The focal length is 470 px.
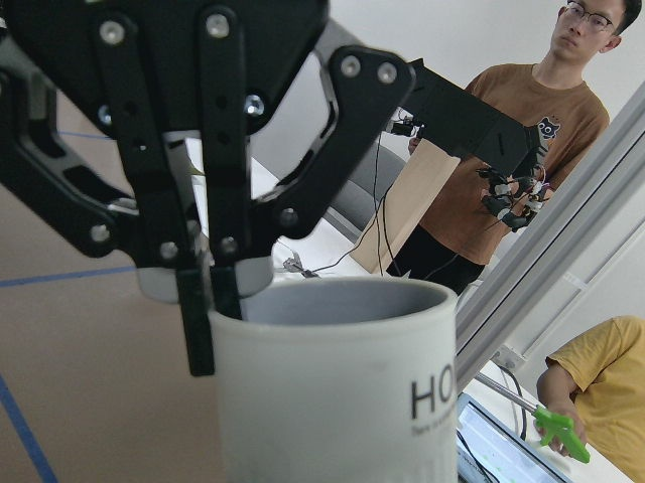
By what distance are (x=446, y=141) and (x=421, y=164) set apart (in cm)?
9.0

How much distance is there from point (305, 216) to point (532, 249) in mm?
427

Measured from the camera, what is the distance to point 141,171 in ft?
0.488

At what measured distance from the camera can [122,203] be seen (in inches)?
6.54

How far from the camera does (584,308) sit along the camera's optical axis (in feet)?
7.314

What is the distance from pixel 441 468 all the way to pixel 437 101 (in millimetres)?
1167

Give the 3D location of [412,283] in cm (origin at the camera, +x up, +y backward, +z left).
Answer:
(-2.0, -21.1, -4.0)

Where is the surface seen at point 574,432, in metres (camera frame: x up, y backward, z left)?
(-0.429, -1.034, -0.559)

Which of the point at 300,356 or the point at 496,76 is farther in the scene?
the point at 496,76

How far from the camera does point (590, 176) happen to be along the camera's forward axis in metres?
0.483

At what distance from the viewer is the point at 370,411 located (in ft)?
0.472

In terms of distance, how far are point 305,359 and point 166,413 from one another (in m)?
0.418

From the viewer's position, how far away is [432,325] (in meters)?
0.152

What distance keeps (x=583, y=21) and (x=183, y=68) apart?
5.518ft

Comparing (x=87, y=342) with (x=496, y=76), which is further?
(x=496, y=76)

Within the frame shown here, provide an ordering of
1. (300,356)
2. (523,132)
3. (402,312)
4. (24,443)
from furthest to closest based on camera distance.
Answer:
1. (523,132)
2. (24,443)
3. (402,312)
4. (300,356)

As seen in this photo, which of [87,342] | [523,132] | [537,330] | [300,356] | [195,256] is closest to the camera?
[300,356]

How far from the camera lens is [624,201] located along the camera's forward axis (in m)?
0.468

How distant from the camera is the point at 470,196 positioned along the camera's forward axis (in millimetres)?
1555

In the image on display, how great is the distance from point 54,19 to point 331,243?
1.258m

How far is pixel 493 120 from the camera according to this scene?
3.719 feet

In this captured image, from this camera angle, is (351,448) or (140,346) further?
(140,346)

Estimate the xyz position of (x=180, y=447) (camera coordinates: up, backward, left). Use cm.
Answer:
(-21.0, -47.1, 14.4)
